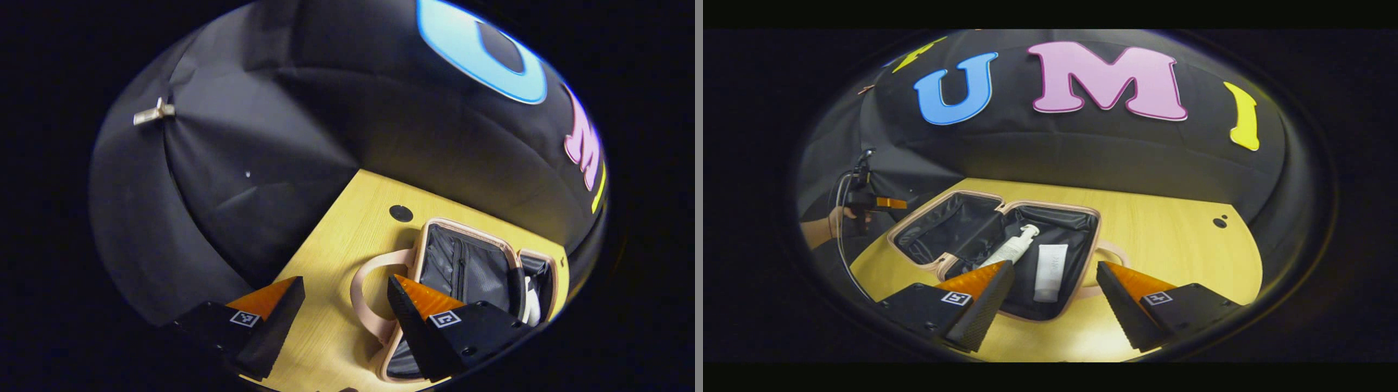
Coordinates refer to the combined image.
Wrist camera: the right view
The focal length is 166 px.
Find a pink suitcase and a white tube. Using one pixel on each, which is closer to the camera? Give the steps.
Pink suitcase: at (1050, 205), depth: about 37.7 cm
White tube: at (1050, 264), depth: about 28.1 cm
Depths: 28.1 < 37.7
Closer: white tube
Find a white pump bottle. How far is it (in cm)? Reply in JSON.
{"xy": [1012, 250], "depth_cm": 30.3}
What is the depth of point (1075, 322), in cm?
19.1
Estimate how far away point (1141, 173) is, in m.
0.40
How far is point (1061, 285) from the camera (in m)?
0.25
